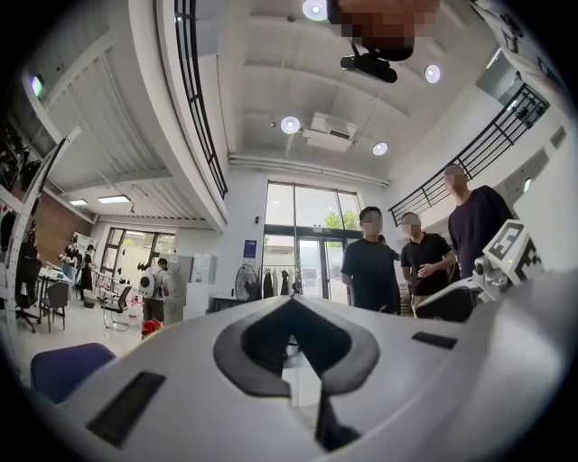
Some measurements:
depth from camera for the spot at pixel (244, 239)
about 3.478 meters
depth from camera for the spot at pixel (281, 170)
about 4.402 meters
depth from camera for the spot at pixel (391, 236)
about 4.278 meters
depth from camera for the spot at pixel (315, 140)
about 3.759 meters
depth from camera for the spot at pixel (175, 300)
about 2.273 meters
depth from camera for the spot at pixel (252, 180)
about 4.207 meters
